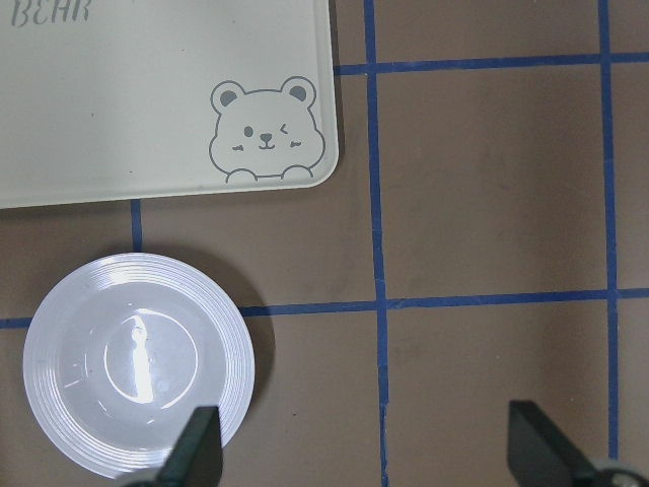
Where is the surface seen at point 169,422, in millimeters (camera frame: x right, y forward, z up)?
(-164, 478, -186)

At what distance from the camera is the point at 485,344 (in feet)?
1.582

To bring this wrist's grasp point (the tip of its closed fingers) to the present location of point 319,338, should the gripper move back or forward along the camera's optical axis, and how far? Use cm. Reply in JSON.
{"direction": "forward", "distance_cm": 32.2}

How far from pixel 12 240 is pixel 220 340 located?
9.32 inches

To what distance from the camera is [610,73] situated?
47.3 centimetres

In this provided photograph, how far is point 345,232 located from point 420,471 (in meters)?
0.260

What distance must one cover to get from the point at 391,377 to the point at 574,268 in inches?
8.60

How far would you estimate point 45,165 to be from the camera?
0.471m

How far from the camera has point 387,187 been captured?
1.561 feet

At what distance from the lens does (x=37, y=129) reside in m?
0.469

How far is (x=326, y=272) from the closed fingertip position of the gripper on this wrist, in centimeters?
32.1

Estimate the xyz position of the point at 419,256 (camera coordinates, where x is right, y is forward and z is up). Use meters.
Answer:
(0.091, 0.479, -0.016)

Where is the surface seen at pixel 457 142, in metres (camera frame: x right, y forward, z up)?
(0.129, 0.475, 0.099)

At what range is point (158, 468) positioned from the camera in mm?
461

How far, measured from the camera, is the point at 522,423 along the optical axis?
0.136 m

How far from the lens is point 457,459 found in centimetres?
48.6

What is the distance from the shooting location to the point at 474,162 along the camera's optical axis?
47.5cm

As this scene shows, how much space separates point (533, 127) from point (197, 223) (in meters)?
0.355

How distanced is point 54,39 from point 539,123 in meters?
0.496

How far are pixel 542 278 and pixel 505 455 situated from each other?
0.188m

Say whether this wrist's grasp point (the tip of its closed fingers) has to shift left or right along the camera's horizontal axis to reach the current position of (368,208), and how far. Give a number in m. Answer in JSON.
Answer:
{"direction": "right", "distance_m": 0.028}

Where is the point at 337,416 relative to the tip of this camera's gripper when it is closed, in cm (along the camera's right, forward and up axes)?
(-0.4, 32.4, -12.2)
